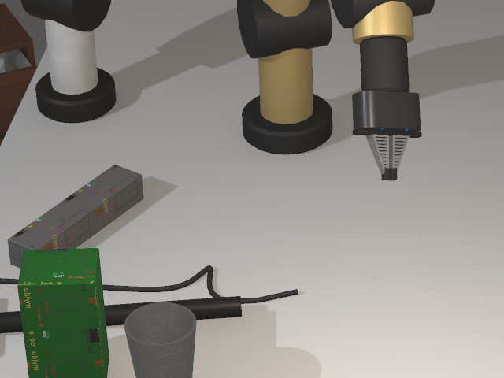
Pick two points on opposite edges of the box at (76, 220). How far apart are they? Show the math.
True size ~ 5.8 cm
Endpoints: (63, 201), (89, 238)
Size in pixels = sqrt((89 - 63)**2 + (238 - 201)**2) = 45 px
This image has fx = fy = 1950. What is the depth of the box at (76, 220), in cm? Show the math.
Distance from the camera = focal length * true size / size in pixels = 1950 * 5.8 / 45 = 251.3 cm
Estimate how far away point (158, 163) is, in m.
2.629
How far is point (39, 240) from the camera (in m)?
2.412
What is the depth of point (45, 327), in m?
2.161
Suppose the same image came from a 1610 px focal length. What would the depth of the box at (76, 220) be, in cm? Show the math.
Distance from the camera = focal length * true size / size in pixels = 1610 * 5.8 / 45 = 207.5 cm
